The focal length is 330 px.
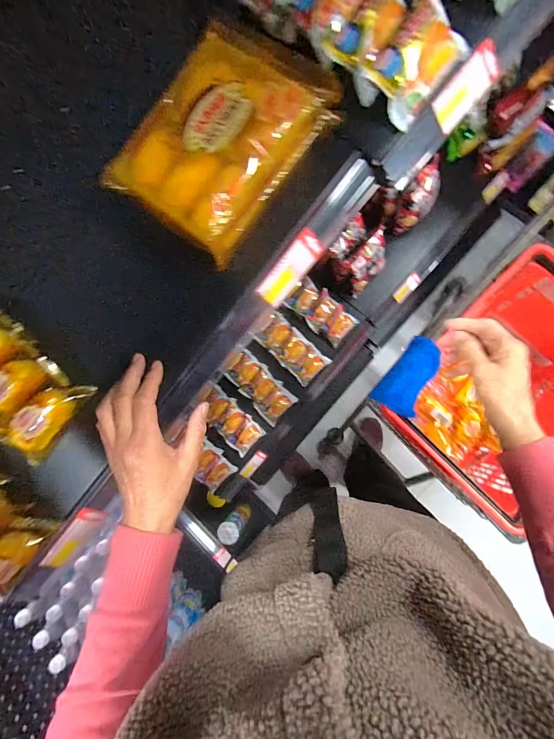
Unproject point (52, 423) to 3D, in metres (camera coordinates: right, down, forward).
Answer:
(-0.263, 0.063, 0.387)

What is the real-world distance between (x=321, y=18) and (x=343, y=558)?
0.566m

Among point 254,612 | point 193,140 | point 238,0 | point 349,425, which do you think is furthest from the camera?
point 349,425

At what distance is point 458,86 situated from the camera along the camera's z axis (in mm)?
373

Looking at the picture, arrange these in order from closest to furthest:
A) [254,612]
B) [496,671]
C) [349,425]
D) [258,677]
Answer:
[496,671] → [258,677] → [254,612] → [349,425]

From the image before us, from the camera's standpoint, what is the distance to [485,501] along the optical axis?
54.5 cm

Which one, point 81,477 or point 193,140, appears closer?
point 193,140

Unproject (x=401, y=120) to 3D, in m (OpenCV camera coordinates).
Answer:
(0.135, -0.270, 0.358)

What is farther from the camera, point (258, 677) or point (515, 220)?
point (515, 220)

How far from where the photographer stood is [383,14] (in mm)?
339

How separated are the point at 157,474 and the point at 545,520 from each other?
383 millimetres

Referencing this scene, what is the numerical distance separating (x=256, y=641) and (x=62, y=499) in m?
0.294

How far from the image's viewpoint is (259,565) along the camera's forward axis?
1.264ft

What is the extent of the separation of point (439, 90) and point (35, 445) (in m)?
0.610

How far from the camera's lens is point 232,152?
308 millimetres

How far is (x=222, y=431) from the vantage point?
924 millimetres

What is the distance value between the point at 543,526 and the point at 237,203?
1.426 feet

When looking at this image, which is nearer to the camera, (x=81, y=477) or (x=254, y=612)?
(x=254, y=612)

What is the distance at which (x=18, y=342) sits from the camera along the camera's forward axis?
384mm

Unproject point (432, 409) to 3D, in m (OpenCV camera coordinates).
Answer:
(0.374, 0.096, 0.792)

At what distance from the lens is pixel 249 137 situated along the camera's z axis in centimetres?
30.1

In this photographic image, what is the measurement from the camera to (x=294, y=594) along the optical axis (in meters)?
0.230

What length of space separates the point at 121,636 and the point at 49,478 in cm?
19.8
